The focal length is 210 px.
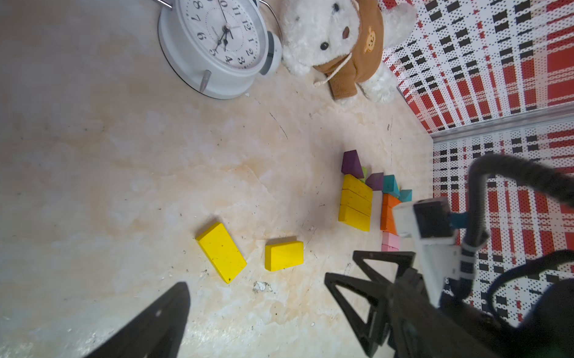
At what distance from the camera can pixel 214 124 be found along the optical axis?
0.251 m

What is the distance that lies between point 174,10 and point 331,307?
43.7 cm

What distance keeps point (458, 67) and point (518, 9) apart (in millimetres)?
157

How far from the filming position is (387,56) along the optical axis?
61.1cm

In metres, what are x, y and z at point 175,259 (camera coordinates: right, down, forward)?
(-0.116, 0.078, 0.216)

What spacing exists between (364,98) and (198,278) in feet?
1.570

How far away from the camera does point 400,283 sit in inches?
3.56

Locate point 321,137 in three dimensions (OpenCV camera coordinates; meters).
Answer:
(0.063, -0.072, 0.378)

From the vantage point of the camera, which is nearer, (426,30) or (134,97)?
(134,97)

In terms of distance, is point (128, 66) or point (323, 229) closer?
point (128, 66)

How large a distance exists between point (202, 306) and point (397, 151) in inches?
22.97

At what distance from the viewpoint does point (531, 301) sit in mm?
552

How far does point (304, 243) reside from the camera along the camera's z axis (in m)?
0.334

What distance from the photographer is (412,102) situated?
736 mm

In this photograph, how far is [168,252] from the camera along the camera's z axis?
0.696 ft

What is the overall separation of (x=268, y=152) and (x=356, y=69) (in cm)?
22.7

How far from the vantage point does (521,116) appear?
66.4 cm

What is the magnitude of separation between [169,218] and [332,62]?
1.064 ft

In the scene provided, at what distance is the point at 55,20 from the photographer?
0.171 metres

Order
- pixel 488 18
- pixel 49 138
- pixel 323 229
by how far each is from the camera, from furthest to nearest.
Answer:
1. pixel 488 18
2. pixel 323 229
3. pixel 49 138

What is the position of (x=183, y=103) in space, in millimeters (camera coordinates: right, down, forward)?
(-116, -80, 231)

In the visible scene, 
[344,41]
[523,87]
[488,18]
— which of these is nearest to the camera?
[344,41]

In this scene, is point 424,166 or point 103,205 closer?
point 103,205
